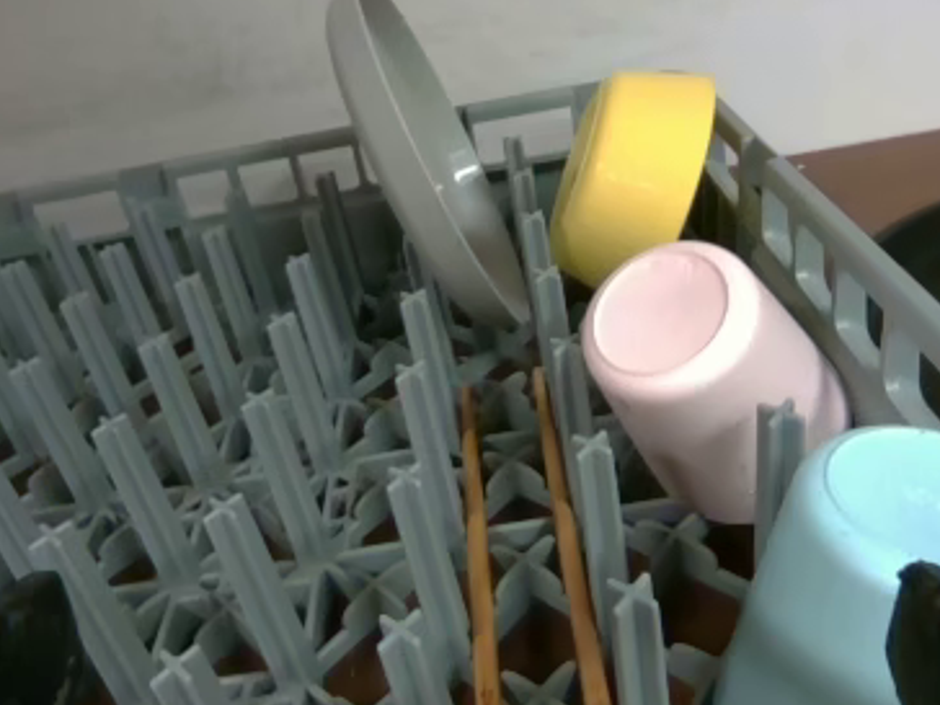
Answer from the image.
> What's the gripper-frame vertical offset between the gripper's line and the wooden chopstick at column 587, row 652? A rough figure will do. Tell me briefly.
13 cm down.
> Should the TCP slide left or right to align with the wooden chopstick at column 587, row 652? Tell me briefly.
Right for the wooden chopstick at column 587, row 652.
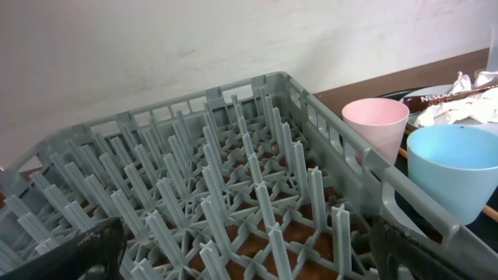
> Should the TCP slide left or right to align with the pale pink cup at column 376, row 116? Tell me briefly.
Right for the pale pink cup at column 376, row 116.
